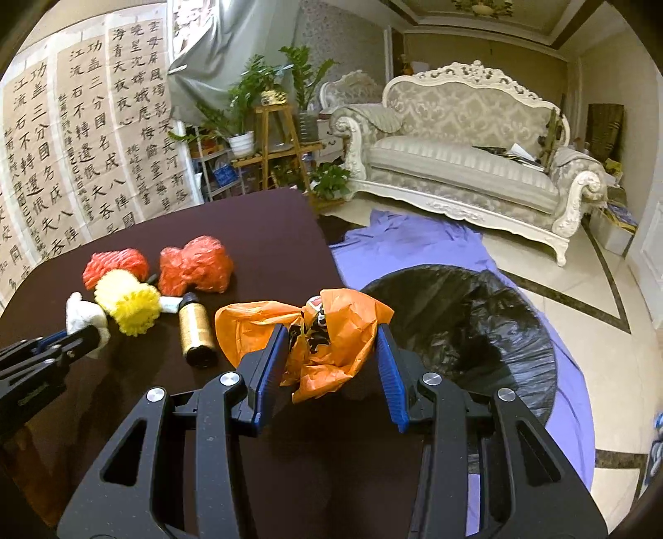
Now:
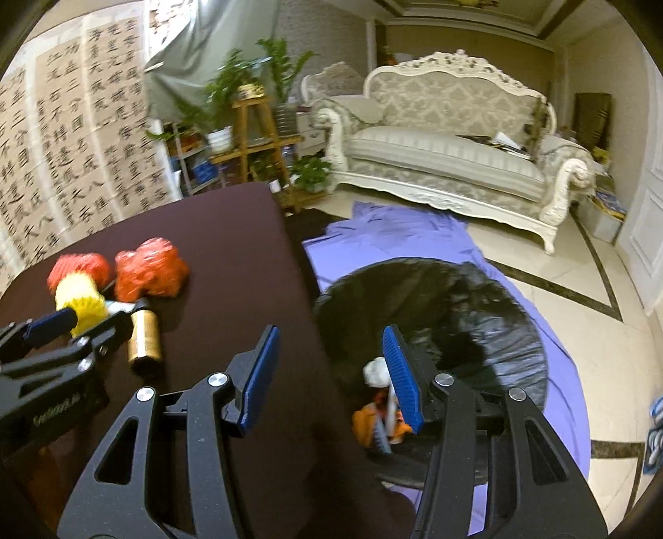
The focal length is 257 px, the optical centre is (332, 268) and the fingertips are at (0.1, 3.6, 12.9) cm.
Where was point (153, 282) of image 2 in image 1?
[203, 278]
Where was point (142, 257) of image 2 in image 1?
[192, 253]
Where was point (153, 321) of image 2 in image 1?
[204, 314]
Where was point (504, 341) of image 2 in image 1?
[519, 342]
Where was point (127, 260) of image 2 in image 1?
[174, 256]
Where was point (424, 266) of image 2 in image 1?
[446, 273]
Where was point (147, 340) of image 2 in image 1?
[201, 332]
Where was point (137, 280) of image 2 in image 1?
[185, 275]
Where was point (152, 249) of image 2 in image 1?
[202, 246]
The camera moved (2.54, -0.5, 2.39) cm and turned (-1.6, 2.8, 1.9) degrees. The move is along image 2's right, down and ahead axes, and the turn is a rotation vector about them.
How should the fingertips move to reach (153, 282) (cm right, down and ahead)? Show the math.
In image 1: (203, 278)
Lens distortion: too large to triangulate
Depth by eye ≈ 17.2 cm
Right of the camera ≈ -14.6 cm
Down from the camera ≈ 1.2 cm
From the fingertips = (right, down, depth) - fingertips = (-14.6, 1.2, 17.2) - (0.1, 3.6, 12.9) = (-14.7, -2.4, 4.3) cm
Between the fingers? no
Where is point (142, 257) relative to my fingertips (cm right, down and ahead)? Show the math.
In image 1: (192, 253)
Lens distortion: too large to triangulate
Depth by eye ≈ 17.2 cm
Right of the camera ≈ -16.0 cm
Down from the camera ≈ -1.0 cm
From the fingertips = (right, down, depth) - fingertips = (-16.0, -1.0, 17.2) - (0.1, 3.6, 12.9) = (-16.1, -4.6, 4.3) cm
Between the fingers? no
